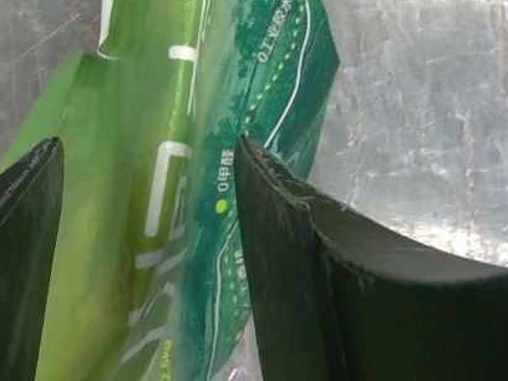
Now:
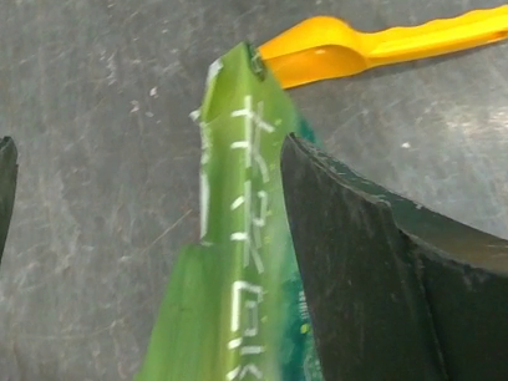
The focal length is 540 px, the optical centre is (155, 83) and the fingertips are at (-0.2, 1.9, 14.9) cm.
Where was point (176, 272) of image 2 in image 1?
[52, 95]
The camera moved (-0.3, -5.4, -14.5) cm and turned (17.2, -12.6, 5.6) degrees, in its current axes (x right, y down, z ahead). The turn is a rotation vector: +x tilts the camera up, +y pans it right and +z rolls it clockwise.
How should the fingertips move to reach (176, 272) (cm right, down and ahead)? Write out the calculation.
Same point in image 1: (52, 95)
Lens distortion: small
Corrected for the turn = (52, 95) rotated by (-17.2, 12.6, -5.6) degrees = (180, 267)
Disparity in y = 267 - 272 = -5 px, too small to triangulate
Depth ~ 33.4 cm
Right of the camera = (x - centre x) * depth / focal length = (176 - 155) * 33.4 / 540 = 1.3 cm
Down from the camera = (y - centre y) * depth / focal length = (272 - 83) * 33.4 / 540 = 11.7 cm
Offset = (right, down, depth) - fingertips = (1.3, 11.7, 33.4) - (-0.2, 1.9, 14.9) = (1.5, 9.8, 18.5) cm
If I closed now, would that point be between the fingertips? no
